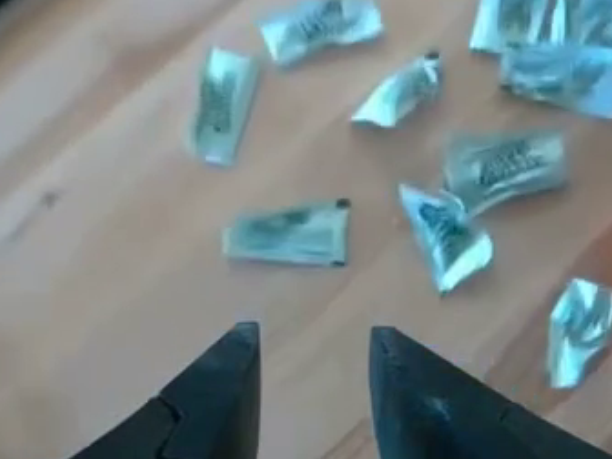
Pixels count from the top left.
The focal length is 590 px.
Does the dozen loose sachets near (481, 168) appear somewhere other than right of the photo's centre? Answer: No.
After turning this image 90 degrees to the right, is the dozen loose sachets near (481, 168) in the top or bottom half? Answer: Bottom.
